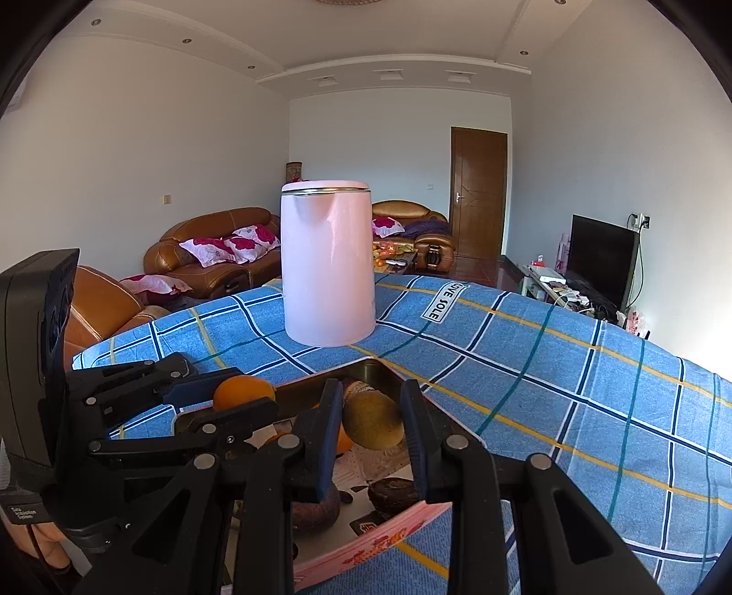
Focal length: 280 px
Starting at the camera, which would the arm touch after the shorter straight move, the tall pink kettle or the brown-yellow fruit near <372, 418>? the brown-yellow fruit
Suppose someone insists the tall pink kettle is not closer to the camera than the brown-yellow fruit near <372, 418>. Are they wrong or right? right
